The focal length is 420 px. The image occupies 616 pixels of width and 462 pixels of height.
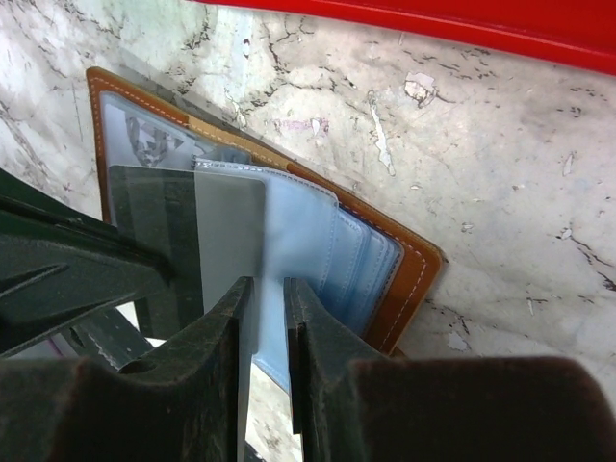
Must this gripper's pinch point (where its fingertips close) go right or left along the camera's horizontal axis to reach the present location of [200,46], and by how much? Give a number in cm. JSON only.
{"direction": "left", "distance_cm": 2.6}

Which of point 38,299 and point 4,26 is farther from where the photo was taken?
point 4,26

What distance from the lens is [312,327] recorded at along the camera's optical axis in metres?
0.095

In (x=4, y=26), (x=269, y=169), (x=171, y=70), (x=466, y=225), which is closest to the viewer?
(x=466, y=225)

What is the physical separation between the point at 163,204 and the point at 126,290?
3.8 centimetres

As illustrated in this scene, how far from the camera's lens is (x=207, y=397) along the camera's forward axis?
2.37 inches

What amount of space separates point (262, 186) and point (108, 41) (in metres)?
0.111

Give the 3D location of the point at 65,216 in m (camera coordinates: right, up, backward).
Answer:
(-0.089, 0.006, -0.149)

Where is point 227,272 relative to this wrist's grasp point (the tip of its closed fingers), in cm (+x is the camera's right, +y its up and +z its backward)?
(-1.8, 0.3, -0.9)

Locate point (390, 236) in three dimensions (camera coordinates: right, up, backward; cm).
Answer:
(2.4, -0.2, -12.3)

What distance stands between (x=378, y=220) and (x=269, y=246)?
0.041m

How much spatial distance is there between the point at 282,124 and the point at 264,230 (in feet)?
0.119

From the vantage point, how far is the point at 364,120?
0.118 meters

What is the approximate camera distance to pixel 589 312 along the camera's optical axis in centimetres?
10.0

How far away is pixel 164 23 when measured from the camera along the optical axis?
0.156m

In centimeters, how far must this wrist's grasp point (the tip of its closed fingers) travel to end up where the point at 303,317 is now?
4.8

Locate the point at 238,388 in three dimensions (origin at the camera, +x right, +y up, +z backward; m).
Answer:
(-0.016, -0.036, -0.094)

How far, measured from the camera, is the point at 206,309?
0.551 feet

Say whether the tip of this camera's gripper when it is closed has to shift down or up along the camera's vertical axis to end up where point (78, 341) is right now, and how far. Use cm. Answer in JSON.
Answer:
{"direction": "down", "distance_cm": 8.4}

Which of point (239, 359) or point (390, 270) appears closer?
point (239, 359)

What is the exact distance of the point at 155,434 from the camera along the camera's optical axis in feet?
0.156

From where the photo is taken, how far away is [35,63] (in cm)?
23.6

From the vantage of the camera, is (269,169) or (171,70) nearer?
(269,169)

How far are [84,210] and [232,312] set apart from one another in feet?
0.691

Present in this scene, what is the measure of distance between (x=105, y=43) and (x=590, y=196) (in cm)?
19.4

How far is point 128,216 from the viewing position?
15.0cm

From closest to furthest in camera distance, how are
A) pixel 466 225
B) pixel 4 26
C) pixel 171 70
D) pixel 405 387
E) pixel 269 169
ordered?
pixel 405 387, pixel 466 225, pixel 269 169, pixel 171 70, pixel 4 26
